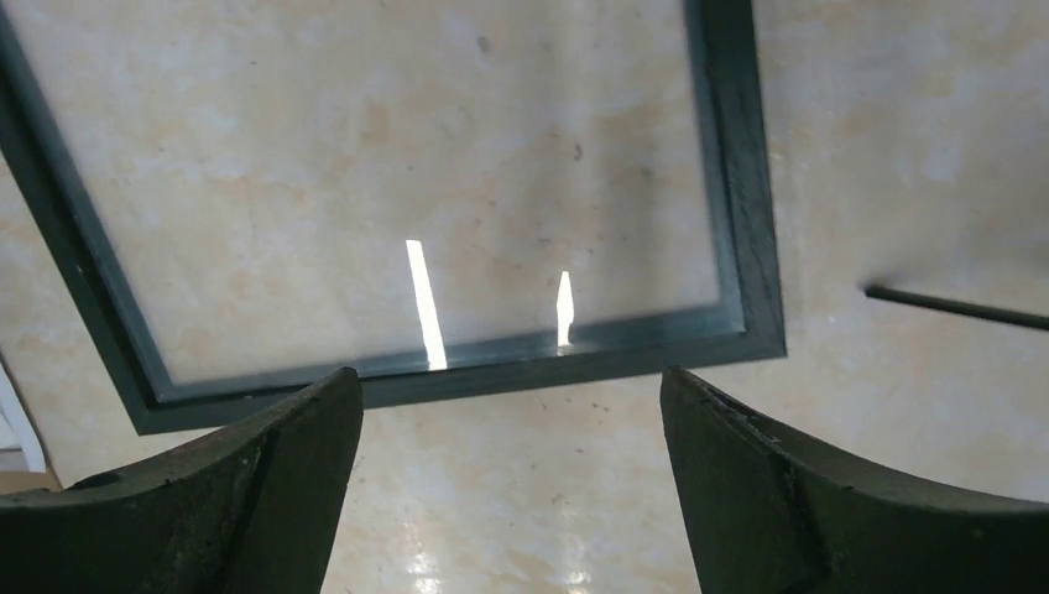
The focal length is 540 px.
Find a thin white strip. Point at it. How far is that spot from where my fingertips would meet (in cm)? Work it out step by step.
Where the fingertips would meet: pixel (510, 374), depth ~ 14.9 cm
Thin white strip: pixel (421, 279), depth ~ 24.9 cm
Forward = object depth - fingertip depth = 24.9 - 14.9 = 10.0 cm
Right of the fingertips ~ -4.4 cm
Down from the fingertips ~ -3.0 cm
Straight-line distance = sqrt(forward**2 + right**2 + down**2) = sqrt(10.0**2 + (-4.4)**2 + (-3.0)**2) = 11.3 cm
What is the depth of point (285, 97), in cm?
23.4
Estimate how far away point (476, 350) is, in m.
0.256
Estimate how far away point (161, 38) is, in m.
0.237
